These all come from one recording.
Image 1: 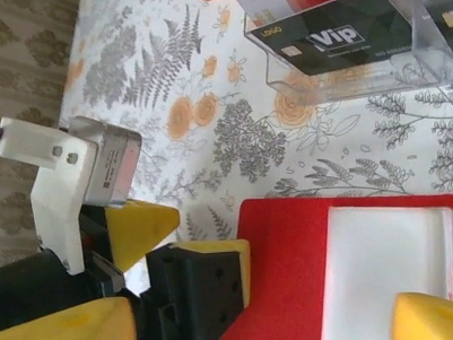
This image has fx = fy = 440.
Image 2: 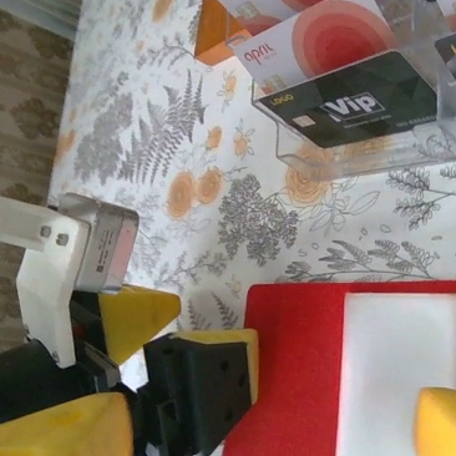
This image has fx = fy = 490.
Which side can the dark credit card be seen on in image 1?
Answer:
right
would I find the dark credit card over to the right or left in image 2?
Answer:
right
